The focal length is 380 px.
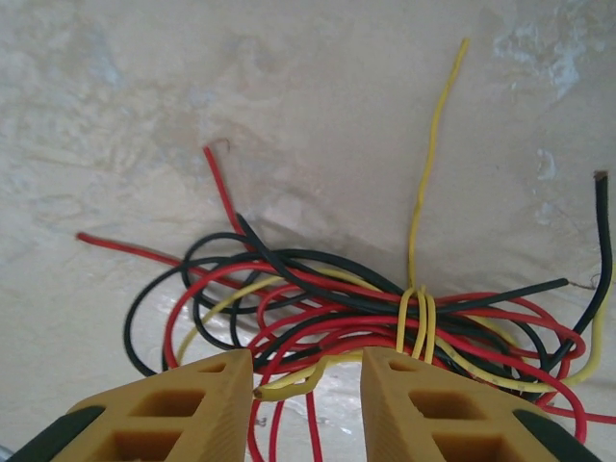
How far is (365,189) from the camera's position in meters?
0.185

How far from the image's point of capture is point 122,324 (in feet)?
0.661

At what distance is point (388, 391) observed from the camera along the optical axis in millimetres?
70

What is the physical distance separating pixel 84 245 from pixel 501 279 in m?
0.214

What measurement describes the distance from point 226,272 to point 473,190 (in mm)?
124

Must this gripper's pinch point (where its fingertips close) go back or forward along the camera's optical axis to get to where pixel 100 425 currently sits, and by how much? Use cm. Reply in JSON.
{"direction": "back", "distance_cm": 3.4}

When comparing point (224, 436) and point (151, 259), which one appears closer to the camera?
point (224, 436)

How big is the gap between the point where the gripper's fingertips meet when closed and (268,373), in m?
0.074

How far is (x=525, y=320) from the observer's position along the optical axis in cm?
16.4

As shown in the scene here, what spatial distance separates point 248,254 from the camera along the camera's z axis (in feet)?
0.597

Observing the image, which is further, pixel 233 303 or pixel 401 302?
pixel 233 303

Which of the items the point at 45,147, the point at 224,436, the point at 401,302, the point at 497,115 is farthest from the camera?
the point at 45,147

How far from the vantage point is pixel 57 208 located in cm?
20.1

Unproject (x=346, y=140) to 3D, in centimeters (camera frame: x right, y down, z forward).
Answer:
(2.0, -4.3, 18.5)

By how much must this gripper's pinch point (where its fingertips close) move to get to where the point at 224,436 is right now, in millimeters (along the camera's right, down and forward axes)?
(-15, 3, -26)

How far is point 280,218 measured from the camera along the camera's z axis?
190mm

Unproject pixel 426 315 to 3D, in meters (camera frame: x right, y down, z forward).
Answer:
(0.050, 0.035, 0.155)

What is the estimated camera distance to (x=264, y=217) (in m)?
0.191

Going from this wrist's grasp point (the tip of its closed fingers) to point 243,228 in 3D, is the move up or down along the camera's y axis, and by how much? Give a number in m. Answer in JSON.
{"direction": "up", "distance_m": 0.034}

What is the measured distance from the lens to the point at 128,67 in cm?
19.3

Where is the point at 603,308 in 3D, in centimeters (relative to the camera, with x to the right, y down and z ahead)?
(13.7, 3.7, 17.3)

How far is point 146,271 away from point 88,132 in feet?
0.260

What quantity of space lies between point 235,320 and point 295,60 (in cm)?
13.2

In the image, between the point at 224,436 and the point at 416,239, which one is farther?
the point at 416,239

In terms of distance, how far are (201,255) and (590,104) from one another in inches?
7.85

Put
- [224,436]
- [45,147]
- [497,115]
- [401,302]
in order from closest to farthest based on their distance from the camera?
1. [224,436]
2. [401,302]
3. [497,115]
4. [45,147]

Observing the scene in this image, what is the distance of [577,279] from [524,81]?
0.318 feet
